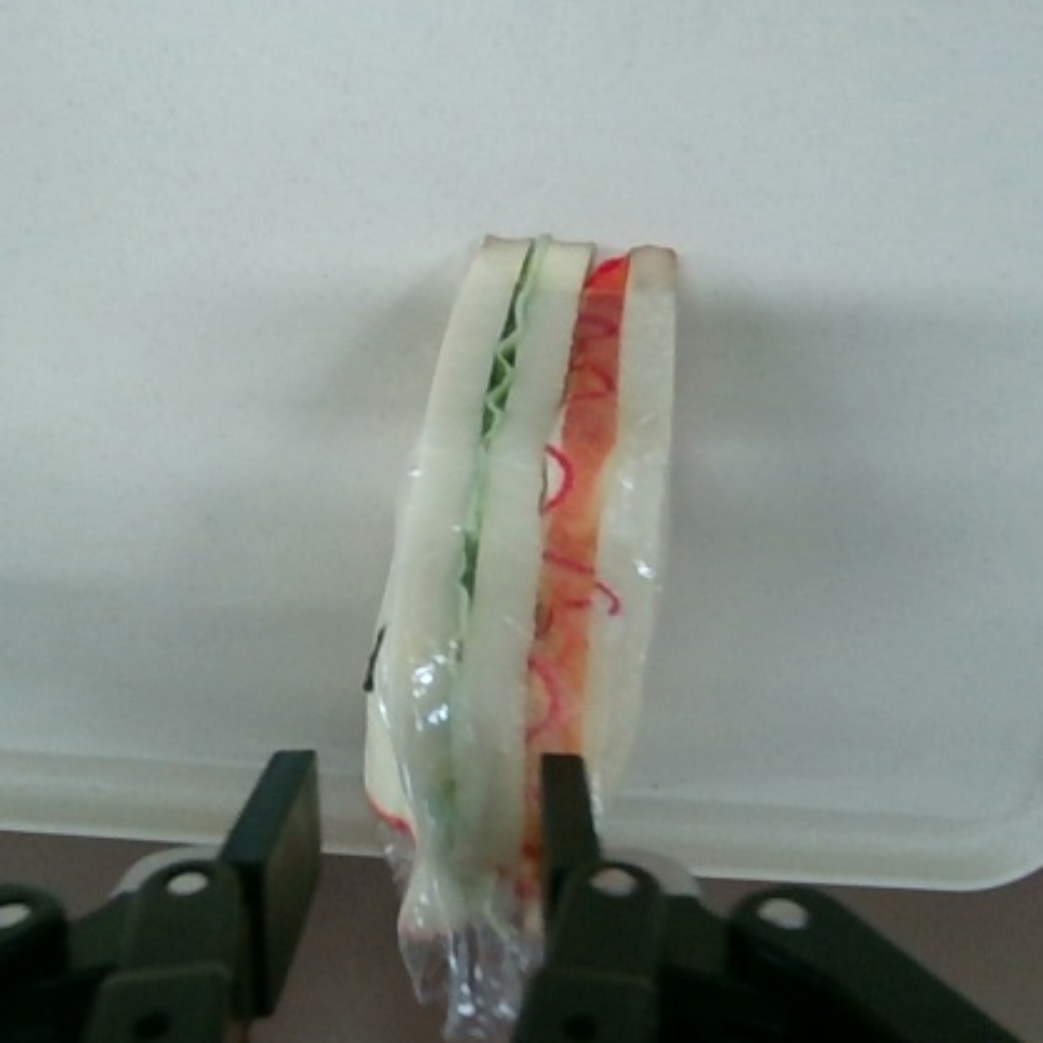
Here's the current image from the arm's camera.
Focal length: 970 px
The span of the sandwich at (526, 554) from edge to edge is 0.047 metres.
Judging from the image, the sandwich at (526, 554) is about 0.163 metres long.
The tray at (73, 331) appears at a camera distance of 0.231 metres.
